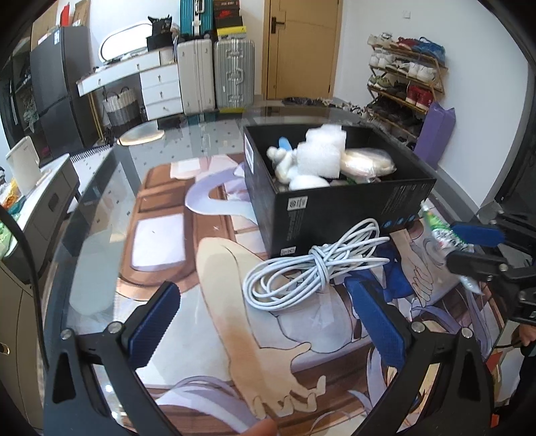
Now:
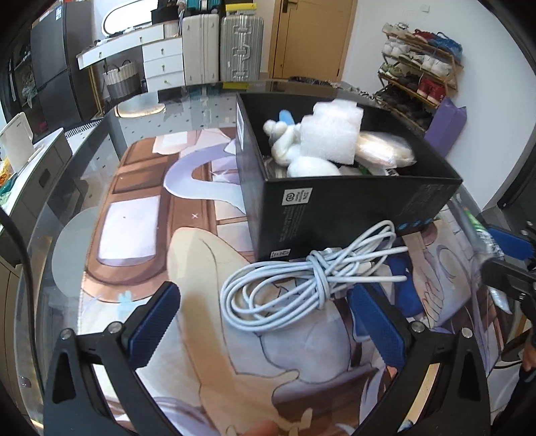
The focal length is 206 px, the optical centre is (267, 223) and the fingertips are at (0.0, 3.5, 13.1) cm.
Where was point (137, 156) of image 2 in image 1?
[156, 181]
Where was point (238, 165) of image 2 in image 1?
[247, 185]
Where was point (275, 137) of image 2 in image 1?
[277, 161]
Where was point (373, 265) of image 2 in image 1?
[364, 256]
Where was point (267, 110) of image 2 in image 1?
[269, 138]
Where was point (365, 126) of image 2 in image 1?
[350, 144]
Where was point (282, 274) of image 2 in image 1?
[290, 266]
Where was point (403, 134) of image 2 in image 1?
[385, 147]
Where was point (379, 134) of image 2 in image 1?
[362, 150]
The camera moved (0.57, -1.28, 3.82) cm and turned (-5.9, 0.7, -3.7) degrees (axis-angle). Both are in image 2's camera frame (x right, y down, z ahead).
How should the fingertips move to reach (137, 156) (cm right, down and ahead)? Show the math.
Same point in image 1: (156, 181)
Lens distortion: too large to triangulate
Depth ≈ 20.2 cm
Right of the camera ≈ -15.5 cm
Down from the camera ≈ -7.9 cm
Offset = (right, down, depth) - fingertips = (-15.5, -7.9, 20.2) - (0.0, 3.5, 13.1) = (-15.5, -11.4, 7.1) cm
Would closing now pinch that exact spot? no
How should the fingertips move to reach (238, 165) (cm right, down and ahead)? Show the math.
Same point in image 1: (247, 185)
Lens distortion: small
Corrected for the turn = (247, 185) rotated by (5.9, -0.7, 3.7) degrees = (247, 161)
Disparity in x = 247 - 238 = 9 px, too small to triangulate
Depth ≈ 19.1 cm
Right of the camera ≈ -2.8 cm
Down from the camera ≈ -5.5 cm
Offset = (right, down, depth) - fingertips = (-2.8, -5.5, 19.1) - (0.0, 3.5, 13.1) = (-2.8, -9.0, 6.0) cm
Would closing now pinch that exact spot? no
